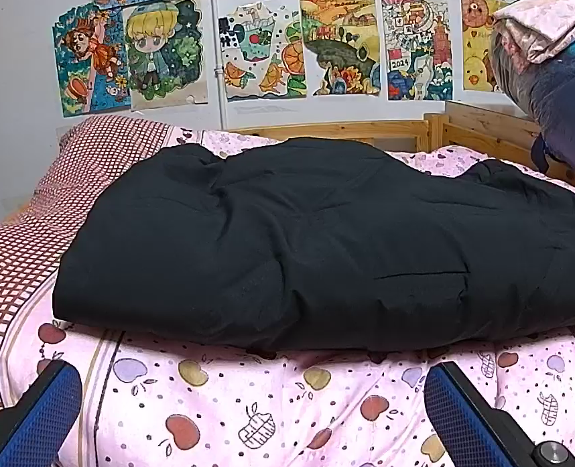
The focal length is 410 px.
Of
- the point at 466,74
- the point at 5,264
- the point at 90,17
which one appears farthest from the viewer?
the point at 466,74

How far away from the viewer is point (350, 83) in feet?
4.192

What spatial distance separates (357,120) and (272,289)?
1196 millimetres

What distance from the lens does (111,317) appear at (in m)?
0.211

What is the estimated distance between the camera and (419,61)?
1272mm

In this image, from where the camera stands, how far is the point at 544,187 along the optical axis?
16.43 inches

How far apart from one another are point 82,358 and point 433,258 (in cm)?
21.6

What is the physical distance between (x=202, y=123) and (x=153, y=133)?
56.2 centimetres

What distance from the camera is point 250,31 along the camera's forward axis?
3.859 ft

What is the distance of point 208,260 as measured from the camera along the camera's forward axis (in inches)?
9.07

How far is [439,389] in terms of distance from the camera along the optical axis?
99 millimetres

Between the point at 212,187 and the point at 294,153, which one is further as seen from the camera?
the point at 294,153

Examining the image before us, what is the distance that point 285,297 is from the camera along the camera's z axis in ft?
0.737

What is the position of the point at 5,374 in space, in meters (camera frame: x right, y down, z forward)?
(-0.159, 0.080, 0.186)

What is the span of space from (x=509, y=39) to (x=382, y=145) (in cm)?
63.6

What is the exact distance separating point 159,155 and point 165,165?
38 millimetres

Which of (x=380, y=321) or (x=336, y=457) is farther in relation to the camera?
(x=380, y=321)

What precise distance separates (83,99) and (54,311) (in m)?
1.210

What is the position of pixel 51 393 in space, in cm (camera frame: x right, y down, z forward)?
(-5.8, 4.0, 8.5)

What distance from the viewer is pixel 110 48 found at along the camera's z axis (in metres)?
1.132

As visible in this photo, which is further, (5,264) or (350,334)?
(5,264)

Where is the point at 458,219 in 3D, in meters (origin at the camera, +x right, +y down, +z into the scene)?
(0.119, -0.010, 0.271)

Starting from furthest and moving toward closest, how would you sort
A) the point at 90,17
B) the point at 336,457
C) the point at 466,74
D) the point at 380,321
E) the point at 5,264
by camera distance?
the point at 466,74
the point at 90,17
the point at 5,264
the point at 380,321
the point at 336,457
